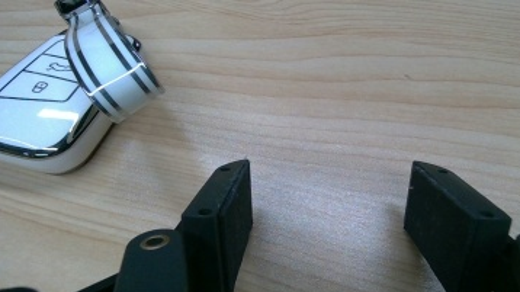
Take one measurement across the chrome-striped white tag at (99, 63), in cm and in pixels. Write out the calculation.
Actual size ~ 1.7 cm
Opposite edges: (77, 79), (128, 43)
Size in the image = sqrt((128 - 77)**2 + (79 - 43)**2) = 62 px
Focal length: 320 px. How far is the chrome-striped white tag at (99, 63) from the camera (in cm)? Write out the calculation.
Distance from the camera = focal length * actual size / size in the image = 320 * 1.7 / 62 = 8.8 cm
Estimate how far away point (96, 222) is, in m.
0.108
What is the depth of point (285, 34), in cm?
15.7
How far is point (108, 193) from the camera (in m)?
0.114
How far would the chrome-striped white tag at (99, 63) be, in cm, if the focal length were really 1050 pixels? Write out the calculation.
Distance from the camera = focal length * actual size / size in the image = 1050 * 1.7 / 62 = 28.8 cm
